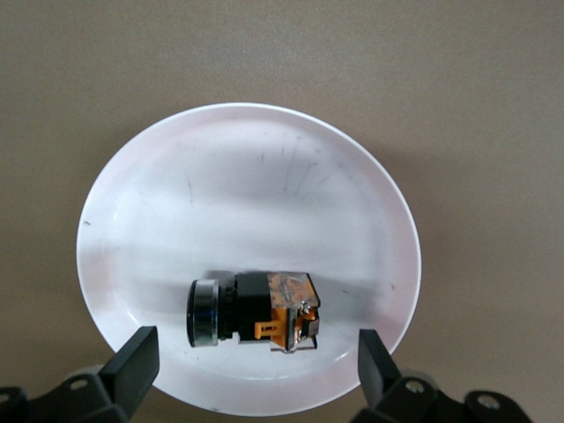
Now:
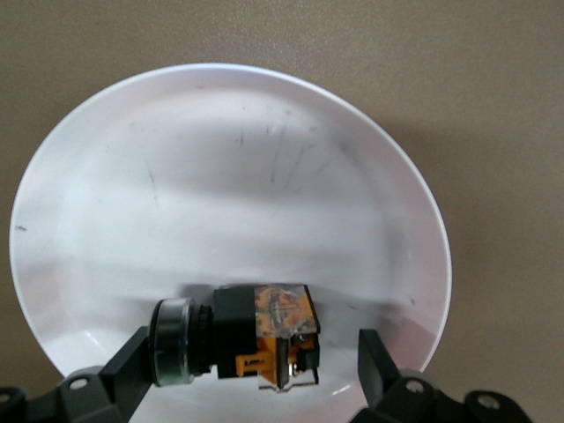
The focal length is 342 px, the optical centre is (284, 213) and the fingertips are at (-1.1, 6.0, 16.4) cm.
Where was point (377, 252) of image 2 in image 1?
[365, 247]
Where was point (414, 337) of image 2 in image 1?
[393, 315]
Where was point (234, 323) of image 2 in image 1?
[253, 298]
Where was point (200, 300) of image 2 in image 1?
[222, 284]
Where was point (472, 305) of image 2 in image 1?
[439, 291]
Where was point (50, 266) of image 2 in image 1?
[104, 254]
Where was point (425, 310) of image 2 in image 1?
[401, 294]
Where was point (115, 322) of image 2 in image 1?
[150, 302]
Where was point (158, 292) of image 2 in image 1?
[189, 276]
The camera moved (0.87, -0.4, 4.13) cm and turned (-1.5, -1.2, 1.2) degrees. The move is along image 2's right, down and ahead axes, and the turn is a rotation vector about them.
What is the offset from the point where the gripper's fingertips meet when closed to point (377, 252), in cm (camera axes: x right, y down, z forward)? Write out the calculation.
Same point in image 1: (365, 247)
Lens distortion: small
With the camera's turn undone = (365, 247) rotated by (1.5, 1.2, -1.2) degrees = (373, 236)
Parallax in y = 236 − 252 = -16 px
Pixels from centre = 236 − 213 = 23 px
Depth = (focal length × move down − pixels from centre × move ahead) ÷ parallax = (342 × (-0.4) − 23 × 4.13) ÷ (-16) = (-136.8 − 94.99) ÷ (-16) = -231.79 ÷ (-16) = 14.5 cm
Right of the camera = (x − centre x) × depth ÷ focal length = (377 − 284) × 14.5 ÷ 342 = 3.9 cm
Down from the camera = (y − centre y) × depth ÷ focal length = (252 − 213) × 14.5 ÷ 342 = 1.7 cm
Offset = (right, down, depth) − fingertips = (3.9, 1.7, 14.5) − (-1.1, 6.0, 16.4) = (5.0, -4.3, -1.9) cm
Between the fingers? no
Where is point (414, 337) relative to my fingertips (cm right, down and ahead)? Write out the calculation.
Same point in image 1: (393, 315)
Lens distortion: small
With the camera's turn undone = (393, 315) rotated by (1.5, 1.2, -1.2) degrees = (402, 304)
Parallax in y = 304 − 337 = -33 px
Pixels from centre = 304 − 213 = 91 px
Depth = (focal length × move down − pixels from centre × move ahead) ÷ parallax = (342 × (-0.4) − 91 × 4.13) ÷ (-33) = (-136.8 − 375.83) ÷ (-33) = -512.63 ÷ (-33) = 15.5 cm
Right of the camera = (x − centre x) × depth ÷ focal length = (414 − 284) × 15.5 ÷ 342 = 5.9 cm
Down from the camera = (y − centre y) × depth ÷ focal length = (337 − 213) × 15.5 ÷ 342 = 5.6 cm
Offset = (right, down, depth) − fingertips = (5.9, 5.6, 15.5) − (-1.1, 6.0, 16.4) = (7.0, -0.4, -0.9) cm
Between the fingers? no
